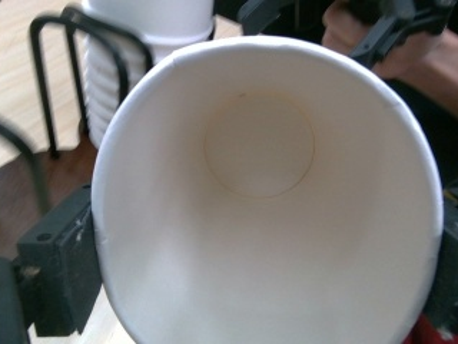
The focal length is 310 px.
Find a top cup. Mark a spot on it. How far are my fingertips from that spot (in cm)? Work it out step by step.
Where the fingertips would meet: at (240, 192), depth ≈ 11.4 cm
Top cup: at (165, 20), depth ≈ 18.6 cm
Ahead = object depth - fingertip depth = 18.6 - 11.4 = 7.2 cm
Right of the fingertips ≈ -3.9 cm
Down from the fingertips ≈ -9.8 cm
Straight-line distance = sqrt(ahead^2 + right^2 + down^2) = sqrt(7.2^2 + (-3.9)^2 + (-9.8)^2) = 12.8 cm
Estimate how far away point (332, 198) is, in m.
0.101
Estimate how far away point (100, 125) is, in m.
0.250
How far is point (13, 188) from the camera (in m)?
0.227
